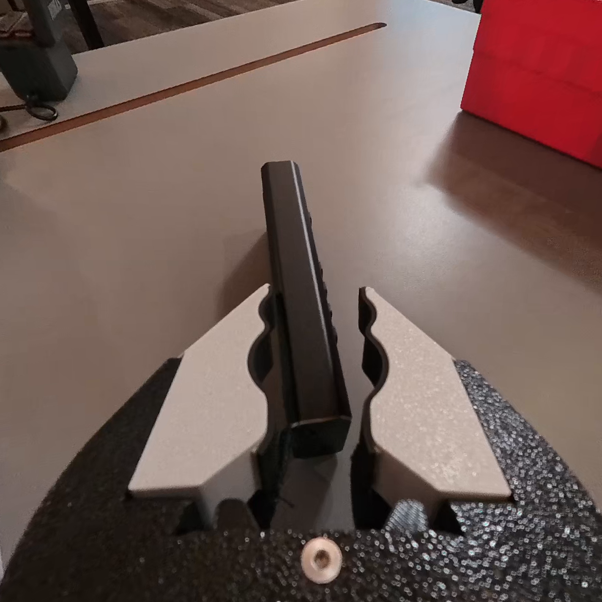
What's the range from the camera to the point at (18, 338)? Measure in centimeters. 20.1
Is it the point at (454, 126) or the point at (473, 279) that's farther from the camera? point at (454, 126)
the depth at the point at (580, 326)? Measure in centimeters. 19.7
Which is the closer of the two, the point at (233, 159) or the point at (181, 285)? point at (181, 285)
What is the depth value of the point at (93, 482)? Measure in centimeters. 6.3
